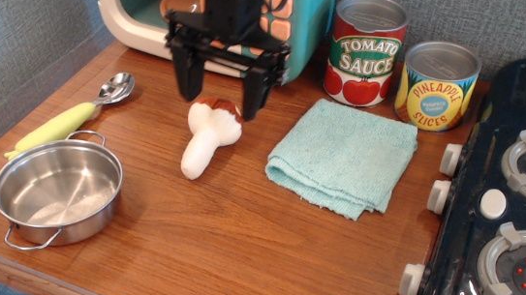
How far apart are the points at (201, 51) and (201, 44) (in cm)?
0.7
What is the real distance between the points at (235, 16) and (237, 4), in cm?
1.0
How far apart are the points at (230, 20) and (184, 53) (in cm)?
5.1
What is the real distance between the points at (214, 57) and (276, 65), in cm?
5.1
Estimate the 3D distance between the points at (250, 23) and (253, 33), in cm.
0.7
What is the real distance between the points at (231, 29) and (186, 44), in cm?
4.7
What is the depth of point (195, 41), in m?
0.462
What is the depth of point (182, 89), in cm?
48.2
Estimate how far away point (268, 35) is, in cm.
44.3
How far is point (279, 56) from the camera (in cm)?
43.0
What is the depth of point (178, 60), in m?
0.461
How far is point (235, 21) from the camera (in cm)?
42.0
